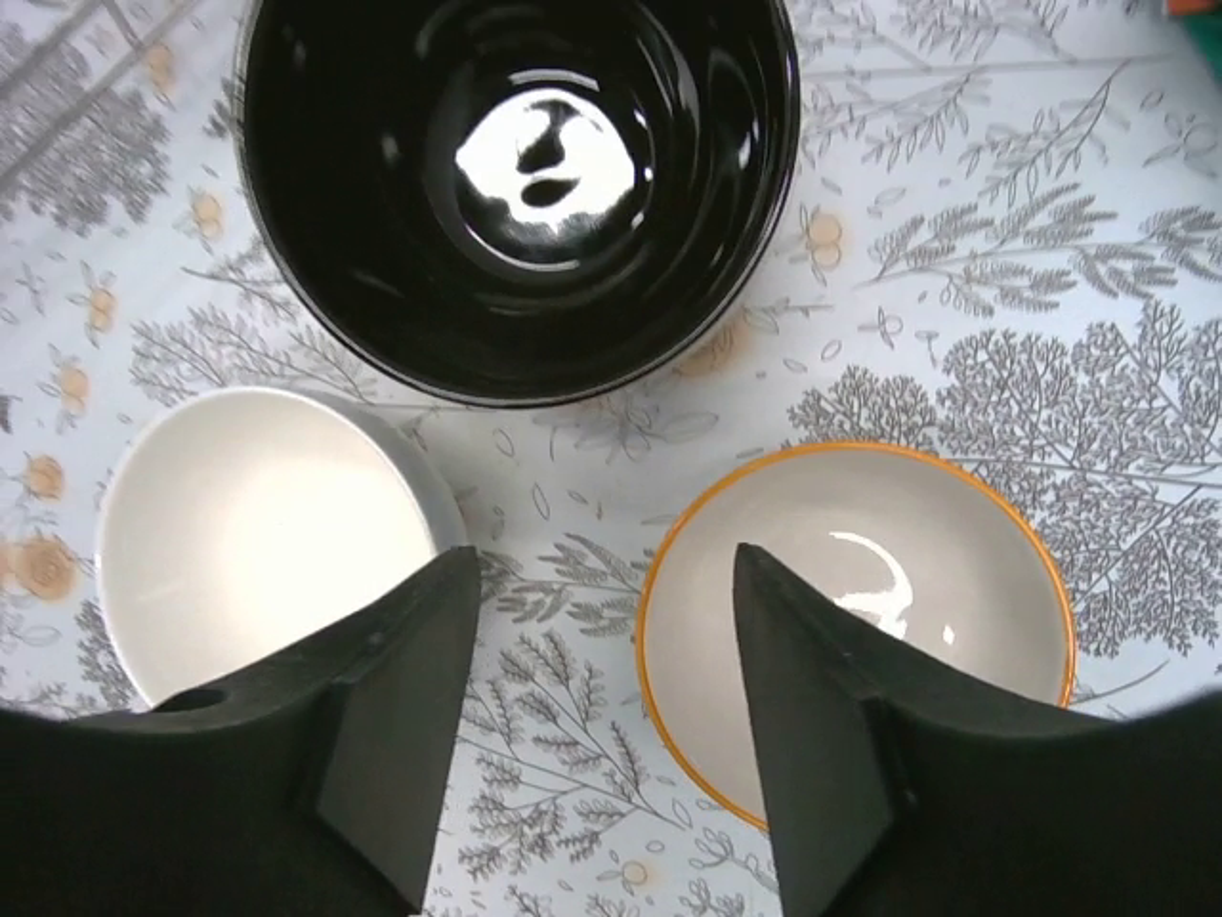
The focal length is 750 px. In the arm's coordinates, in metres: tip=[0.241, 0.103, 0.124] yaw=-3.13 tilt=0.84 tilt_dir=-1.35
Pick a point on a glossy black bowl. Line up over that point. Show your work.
Glossy black bowl: pixel (516, 182)
Where the gripper would land: (681, 505)
Offset right in the image: about -0.034 m
Offset up in the image: about 0.088 m
Image right, in the arm's axes = (cos(yaw), sin(yaw)) = (cos(-3.13), sin(-3.13)) = (-1.000, -0.012)
Image up, in the arm's axes = (-sin(yaw), cos(yaw)) = (0.012, -1.000)
Move = offset right * image right + offset up * image up = -0.034 * (-1.000, -0.012) + 0.088 * (0.012, -1.000) = (0.035, -0.088) m
New position = tip + move = (0.241, 0.103) + (0.035, -0.088) = (0.276, 0.015) m
Length of the move = sqrt(0.035^2 + (-0.088)^2) = 0.095 m
Lined up before the move (within 0.02 m)? 0.095 >= 0.02, so no
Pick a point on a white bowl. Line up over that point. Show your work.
White bowl: pixel (258, 535)
Where the gripper would land: (681, 505)
Offset right in the image: about -0.150 m
Offset up in the image: about -0.013 m
Image right, in the arm's axes = (cos(yaw), sin(yaw)) = (cos(-3.13), sin(-3.13)) = (-1.000, -0.012)
Image up, in the arm's axes = (-sin(yaw), cos(yaw)) = (0.012, -1.000)
Move = offset right * image right + offset up * image up = -0.150 * (-1.000, -0.012) + (-0.013) * (0.012, -1.000) = (0.150, 0.015) m
New position = tip + move = (0.241, 0.103) + (0.150, 0.015) = (0.391, 0.118) m
Length of the move = sqrt(0.150^2 + 0.015^2) = 0.151 m
Lined up before the move (within 0.02 m)? 0.151 >= 0.02, so no
